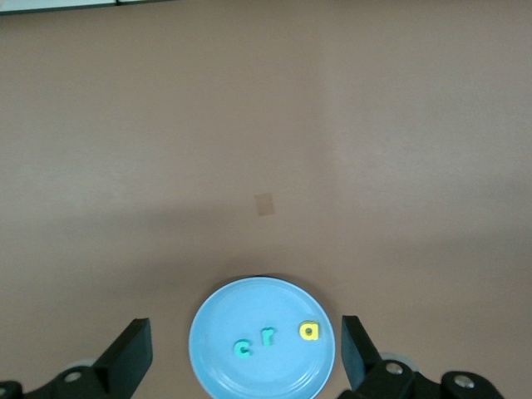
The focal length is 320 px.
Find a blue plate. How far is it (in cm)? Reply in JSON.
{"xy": [261, 340], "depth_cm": 45.6}
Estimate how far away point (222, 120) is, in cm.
43.9
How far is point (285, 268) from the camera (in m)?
0.451
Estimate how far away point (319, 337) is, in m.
0.447
